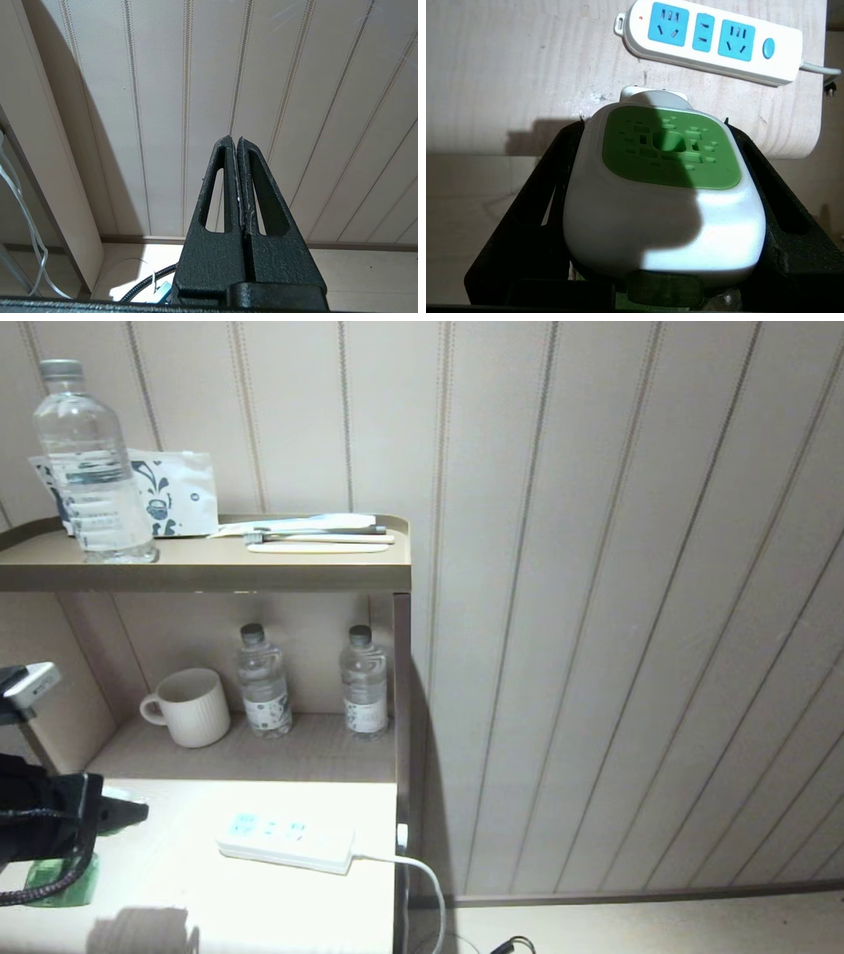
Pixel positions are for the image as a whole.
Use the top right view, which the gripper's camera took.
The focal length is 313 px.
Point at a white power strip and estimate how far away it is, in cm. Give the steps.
Position in the image: (708, 39)
Opposite edges: (616, 18), (801, 58)
Apparent size = sqrt((801 - 616)**2 + (58 - 18)**2) = 189 px
Physical size ~ 17.8 cm
Depth = focal length * physical size / apparent size = 313 * 17.8 / 189 = 29.5 cm
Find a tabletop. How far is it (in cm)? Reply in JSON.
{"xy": [460, 62], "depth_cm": 26.8}
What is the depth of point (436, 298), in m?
1.046
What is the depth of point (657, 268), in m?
0.066
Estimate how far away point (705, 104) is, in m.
0.307
